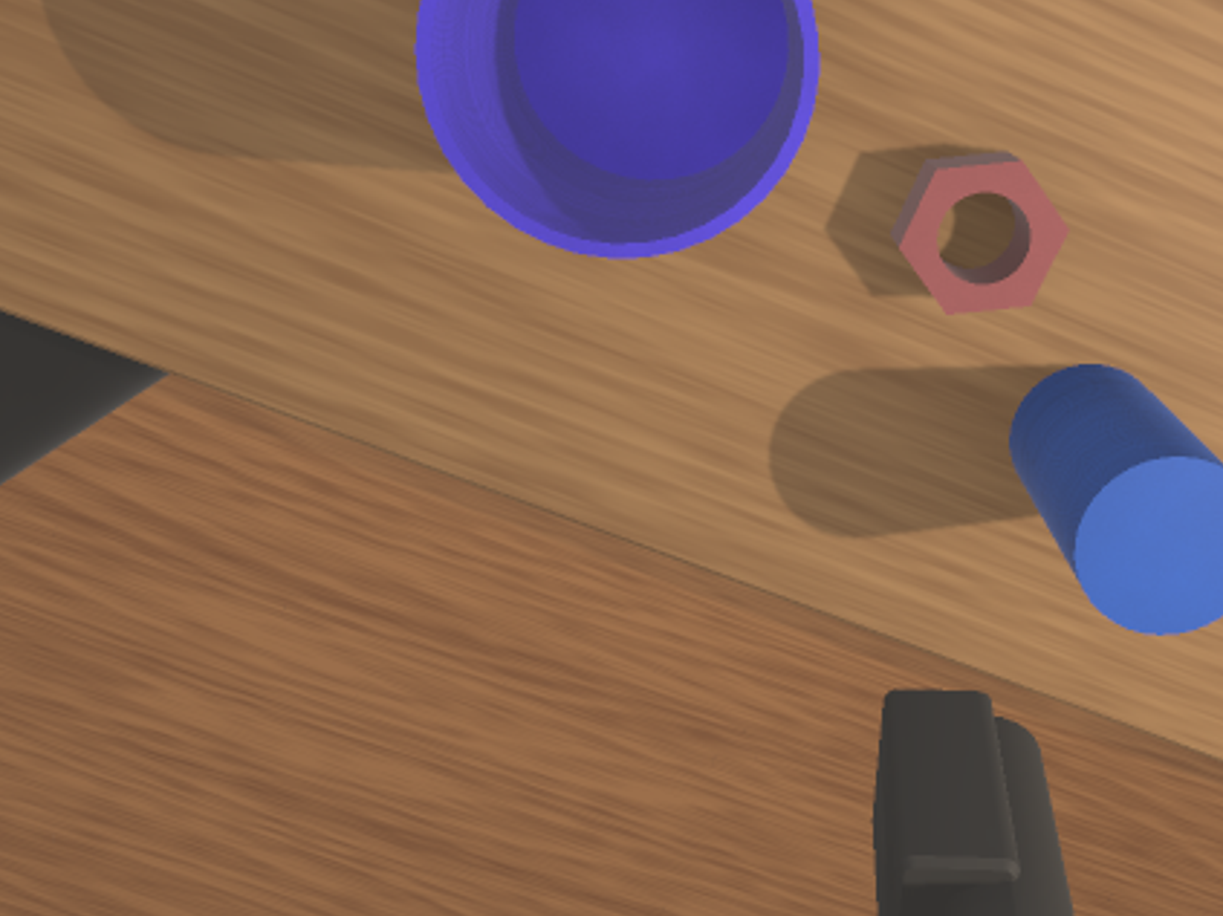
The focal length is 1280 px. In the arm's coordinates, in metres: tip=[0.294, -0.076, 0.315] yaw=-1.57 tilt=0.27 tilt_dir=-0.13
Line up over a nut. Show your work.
Nut: at (1019, 255)
Going straight down, the gripper lands at: (633, 196)
Error right in the image: about 0.103 m
Error up in the image: about -0.011 m
Image right, in the arm's axes = (cos(yaw), sin(yaw)) = (cos(-1.57), sin(-1.57)) = (0.001, -1.000)
Image up, in the arm's axes = (-sin(yaw), cos(yaw)) = (1.000, 0.001)
Move = error right * image right + error up * image up = 0.103 * (0.001, -1.000) + (-0.011) * (1.000, 0.001) = (-0.011, -0.103) m
Goal = tip + move = (0.294, -0.076) + (-0.011, -0.103) = (0.283, -0.179) m
Length of the move = sqrt((-0.011)^2 + (-0.103)^2) = 0.104 m
Lined up to begin with (within 0.02 m)? 0.104 >= 0.02, so no
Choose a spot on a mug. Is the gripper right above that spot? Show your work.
Mug: at (631, 44)
Going straight down, the gripper lands at: (633, 196)
Error right in the image: about -0.001 m
Error up in the image: about 0.041 m
Image right, in the arm's axes = (cos(yaw), sin(yaw)) = (cos(-1.57), sin(-1.57)) = (0.001, -1.000)
Image up, in the arm's axes = (-sin(yaw), cos(yaw)) = (1.000, 0.001)
Move = error right * image right + error up * image up = -0.001 * (0.001, -1.000) + 0.041 * (1.000, 0.001) = (0.041, 0.001) m
Goal = tip + move = (0.294, -0.076) + (0.041, 0.001) = (0.335, -0.075) m
Length of the move = sqrt(0.041^2 + 0.001^2) = 0.041 m
Lined up (within 0.02 m)? 0.041 >= 0.02, so no
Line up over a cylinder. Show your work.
Cylinder: at (1134, 501)
Going straight down, the gripper lands at: (633, 196)
Error right in the image: about 0.120 m
Error up in the image: about -0.055 m
Image right, in the arm's axes = (cos(yaw), sin(yaw)) = (cos(-1.57), sin(-1.57)) = (0.001, -1.000)
Image up, in the arm's axes = (-sin(yaw), cos(yaw)) = (1.000, 0.001)
Move = error right * image right + error up * image up = 0.120 * (0.001, -1.000) + (-0.055) * (1.000, 0.001) = (-0.055, -0.120) m
Goal = tip + move = (0.294, -0.076) + (-0.055, -0.120) = (0.239, -0.196) m
Length of the move = sqrt((-0.055)^2 + (-0.120)^2) = 0.132 m
Lined up to begin with (within 0.02 m)? 0.132 >= 0.02, so no
